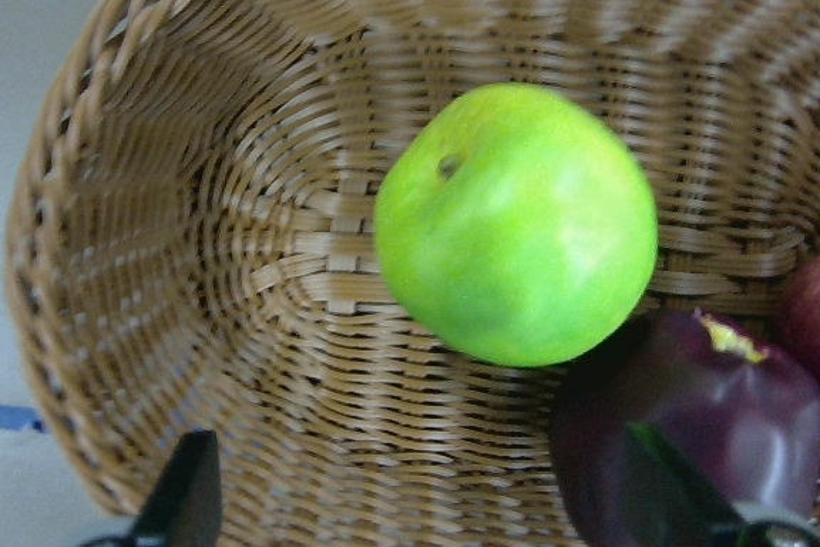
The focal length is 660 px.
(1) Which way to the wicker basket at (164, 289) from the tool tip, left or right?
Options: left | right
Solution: left
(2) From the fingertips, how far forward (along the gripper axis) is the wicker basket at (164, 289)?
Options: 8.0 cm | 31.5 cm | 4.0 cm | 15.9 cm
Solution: 8.0 cm
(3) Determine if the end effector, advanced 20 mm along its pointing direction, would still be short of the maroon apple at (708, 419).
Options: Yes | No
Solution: Yes
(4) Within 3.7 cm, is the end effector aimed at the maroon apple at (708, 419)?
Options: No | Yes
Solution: No
